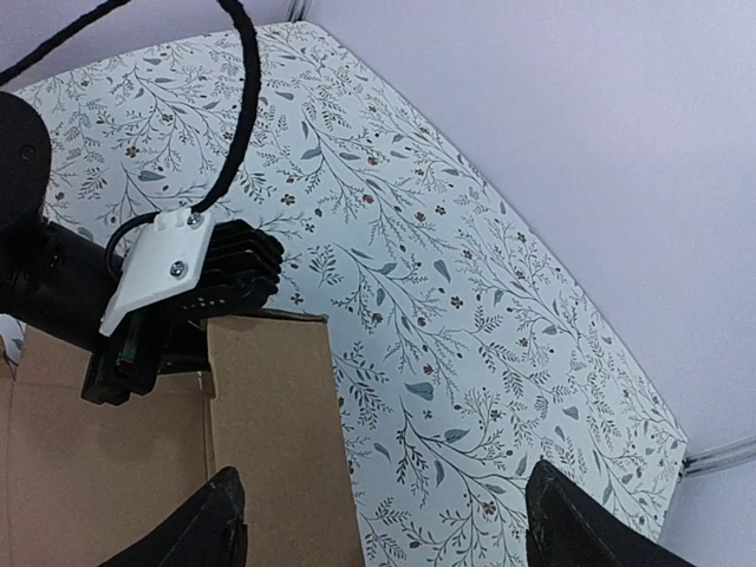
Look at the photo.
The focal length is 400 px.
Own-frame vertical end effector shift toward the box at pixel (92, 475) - down
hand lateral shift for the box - left by 23.2 centimeters
